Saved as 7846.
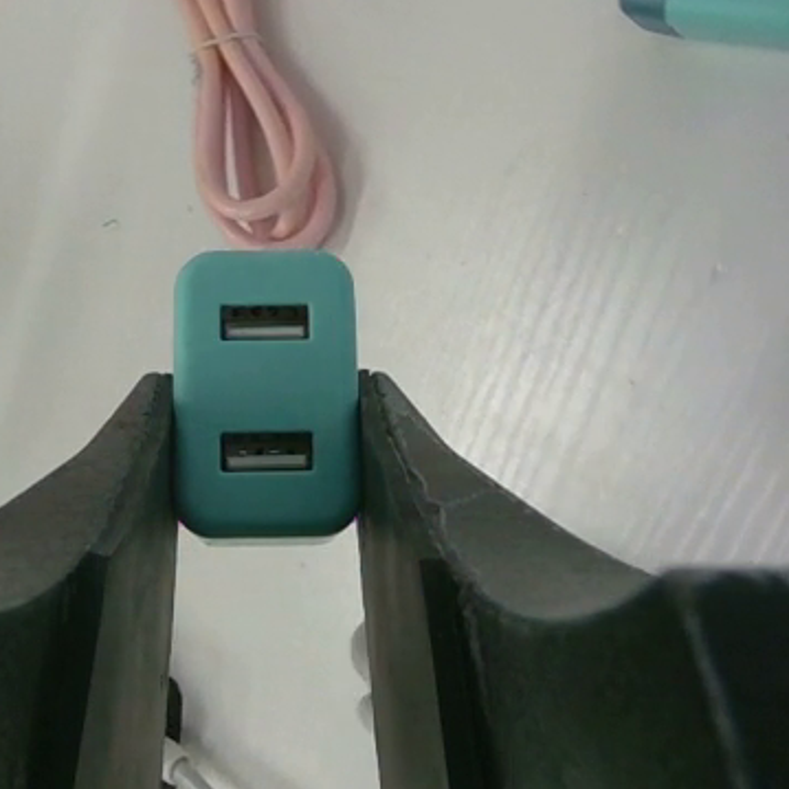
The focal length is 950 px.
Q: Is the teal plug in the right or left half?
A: Left
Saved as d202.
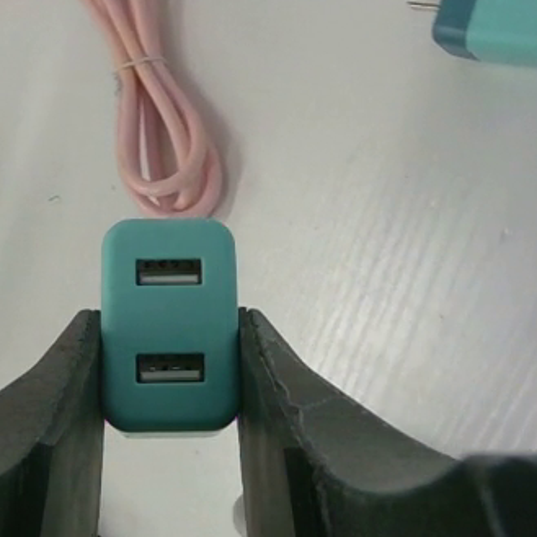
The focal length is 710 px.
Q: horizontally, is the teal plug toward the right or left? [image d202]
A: Left
